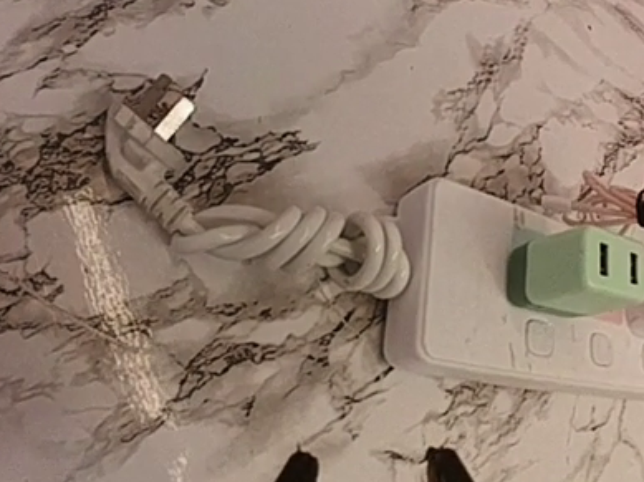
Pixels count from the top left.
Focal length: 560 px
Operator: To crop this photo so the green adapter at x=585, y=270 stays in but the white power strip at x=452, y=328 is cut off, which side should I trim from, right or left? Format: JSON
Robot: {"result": "left"}
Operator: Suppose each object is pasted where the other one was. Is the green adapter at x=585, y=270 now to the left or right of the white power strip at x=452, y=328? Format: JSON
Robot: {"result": "left"}
